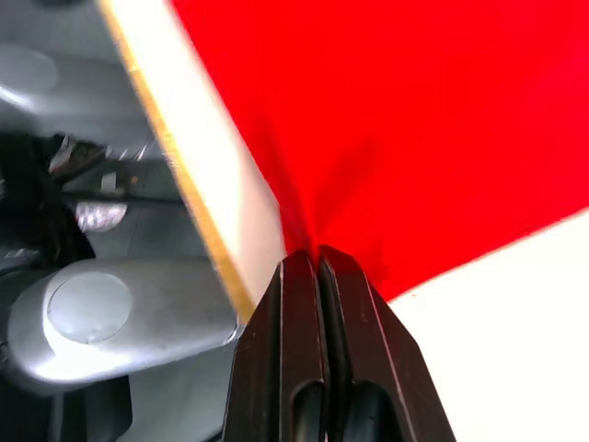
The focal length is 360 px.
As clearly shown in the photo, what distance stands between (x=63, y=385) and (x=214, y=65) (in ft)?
0.81

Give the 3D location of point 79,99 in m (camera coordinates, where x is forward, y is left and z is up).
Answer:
(0.340, 0.206, 0.112)

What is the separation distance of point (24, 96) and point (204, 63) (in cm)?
25.9

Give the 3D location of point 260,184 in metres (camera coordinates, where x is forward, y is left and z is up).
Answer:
(0.114, 0.011, 0.010)

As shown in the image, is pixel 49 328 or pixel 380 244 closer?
pixel 380 244

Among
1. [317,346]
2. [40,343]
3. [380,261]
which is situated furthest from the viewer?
[40,343]

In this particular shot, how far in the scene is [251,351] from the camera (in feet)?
0.20

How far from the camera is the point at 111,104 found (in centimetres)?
36.3

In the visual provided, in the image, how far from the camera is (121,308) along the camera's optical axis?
26.3 cm

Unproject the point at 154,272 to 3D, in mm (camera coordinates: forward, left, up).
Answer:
(296, 116, -45)

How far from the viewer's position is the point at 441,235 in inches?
4.20

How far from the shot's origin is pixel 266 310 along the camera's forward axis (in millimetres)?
69

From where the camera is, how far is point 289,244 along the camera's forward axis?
106mm

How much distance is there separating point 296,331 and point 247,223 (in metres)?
0.06

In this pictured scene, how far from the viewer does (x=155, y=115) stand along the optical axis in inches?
5.21

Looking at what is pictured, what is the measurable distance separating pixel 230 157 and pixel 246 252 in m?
0.03

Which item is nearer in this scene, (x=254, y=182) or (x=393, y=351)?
(x=393, y=351)

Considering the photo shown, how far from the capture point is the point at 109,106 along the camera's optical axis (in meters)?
0.36

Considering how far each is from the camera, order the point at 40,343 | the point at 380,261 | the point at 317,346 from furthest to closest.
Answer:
the point at 40,343 → the point at 380,261 → the point at 317,346

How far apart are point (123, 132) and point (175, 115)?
297 mm

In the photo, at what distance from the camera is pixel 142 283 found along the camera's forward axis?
0.925ft

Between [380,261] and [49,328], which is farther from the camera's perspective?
[49,328]

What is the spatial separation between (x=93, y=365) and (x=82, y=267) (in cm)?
6.9
